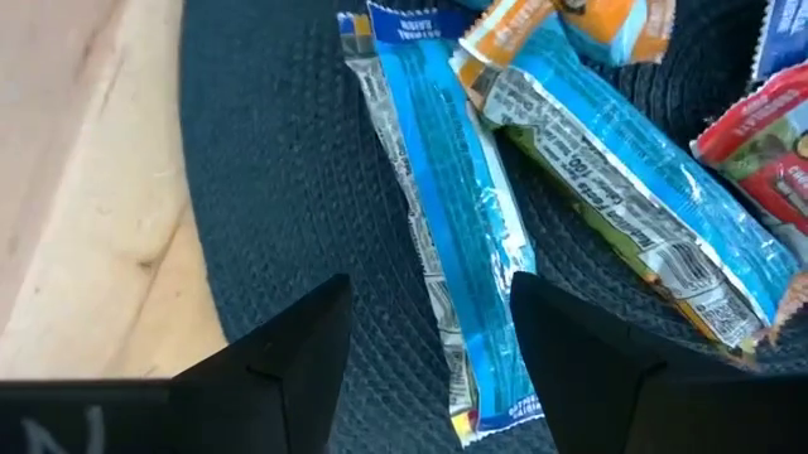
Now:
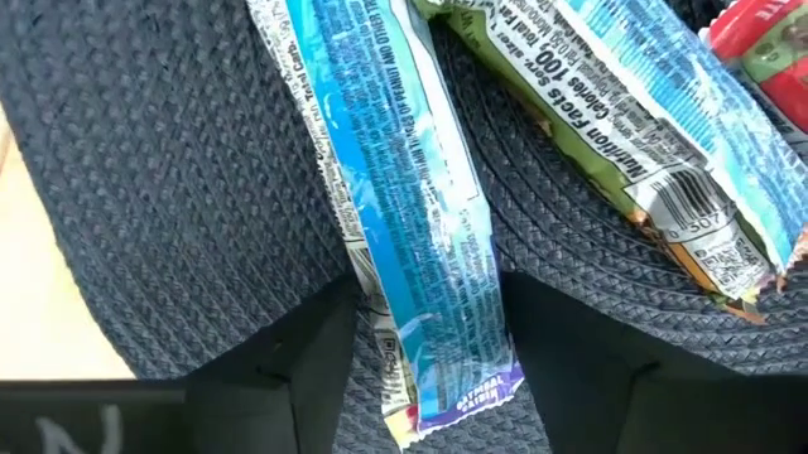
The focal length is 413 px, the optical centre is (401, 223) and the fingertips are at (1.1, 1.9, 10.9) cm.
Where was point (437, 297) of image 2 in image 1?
[495, 320]
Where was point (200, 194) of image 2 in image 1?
[312, 246]
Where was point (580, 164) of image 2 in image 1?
[602, 235]
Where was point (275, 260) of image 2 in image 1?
[369, 286]
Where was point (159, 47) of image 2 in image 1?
[296, 142]
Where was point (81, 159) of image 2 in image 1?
[231, 217]
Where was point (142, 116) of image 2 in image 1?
[277, 188]
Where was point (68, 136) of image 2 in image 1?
[225, 201]
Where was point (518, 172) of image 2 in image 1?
[553, 239]
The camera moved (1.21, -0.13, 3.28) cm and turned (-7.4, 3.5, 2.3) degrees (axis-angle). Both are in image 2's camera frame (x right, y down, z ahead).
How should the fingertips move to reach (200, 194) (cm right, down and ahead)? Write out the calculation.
In image 1: (312, 246)
Lens distortion: small
Without the rotation = (312, 246) rotated by (7.4, -3.5, -2.3) degrees = (285, 197)
Parallax in x = 285 − 200 = 85 px
Pixels from centre = 285 − 401 = -116 px
Depth = (focal length × move right − pixels from centre × move ahead) ÷ parallax = (413 × 1.21 − (-116) × 3.28) ÷ 85 = (499.73 − (-380.48)) ÷ 85 = 880.21 ÷ 85 = 10.4 cm
Right of the camera = (x − centre x) × depth ÷ focal length = (200 − 401) × 10.4 ÷ 413 = -5.1 cm
Down from the camera = (y − centre y) × depth ÷ focal length = (194 − 223) × 10.4 ÷ 413 = -0.7 cm
From the fingertips = (right, down, depth) − fingertips = (-5.1, -0.7, 10.4) − (1.1, 1.9, 10.9) = (-6.2, -2.6, -0.5) cm
Between the fingers? no
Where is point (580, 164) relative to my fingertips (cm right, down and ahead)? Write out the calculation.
In image 1: (602, 235)
Lens distortion: small, but the point shifts too little to triangulate reliably
Estimated depth ≈ 9.4 cm
Right of the camera = (x − centre x) × depth ÷ focal length = (580 − 401) × 9.4 ÷ 413 = 4.1 cm
Down from the camera = (y − centre y) × depth ÷ focal length = (164 − 223) × 9.4 ÷ 413 = -1.3 cm
From the fingertips = (right, down, depth) − fingertips = (4.1, -1.3, 9.4) − (1.1, 1.9, 10.9) = (3.0, -3.2, -1.5) cm
Between the fingers? no
